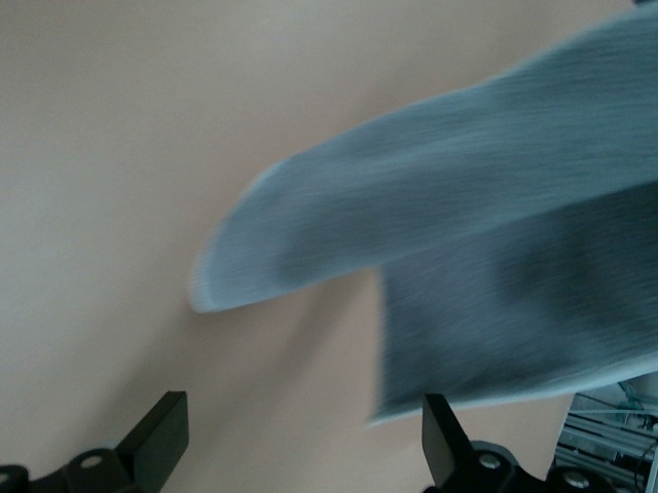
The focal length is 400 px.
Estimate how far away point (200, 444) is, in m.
0.406
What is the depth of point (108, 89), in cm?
37.6
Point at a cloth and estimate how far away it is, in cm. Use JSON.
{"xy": [499, 197], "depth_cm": 24.8}
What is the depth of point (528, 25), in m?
0.733
